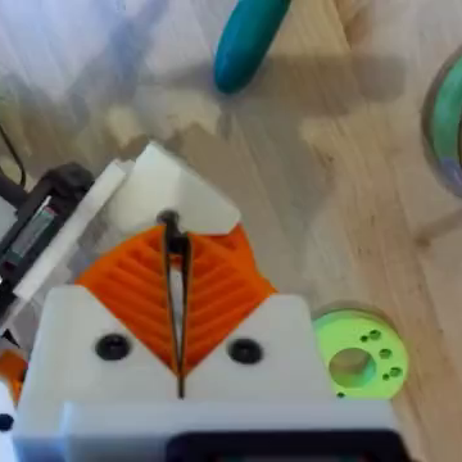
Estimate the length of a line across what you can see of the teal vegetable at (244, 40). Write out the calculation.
True span ≈ 3.2 cm
Edges: (223, 30), (266, 51)
Span in pixels = sqrt((266 - 223)^2 + (51 - 30)^2) = 48 px
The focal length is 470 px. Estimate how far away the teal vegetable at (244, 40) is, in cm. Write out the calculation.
Distance = focal length * true span / span in pixels = 470 * 3.2 / 48 = 31.3 cm
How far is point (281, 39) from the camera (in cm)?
33.8
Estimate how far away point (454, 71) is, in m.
0.297
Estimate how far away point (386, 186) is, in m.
0.359
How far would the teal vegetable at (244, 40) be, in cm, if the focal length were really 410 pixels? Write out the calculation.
Distance = focal length * true span / span in pixels = 410 * 3.2 / 48 = 27.3 cm
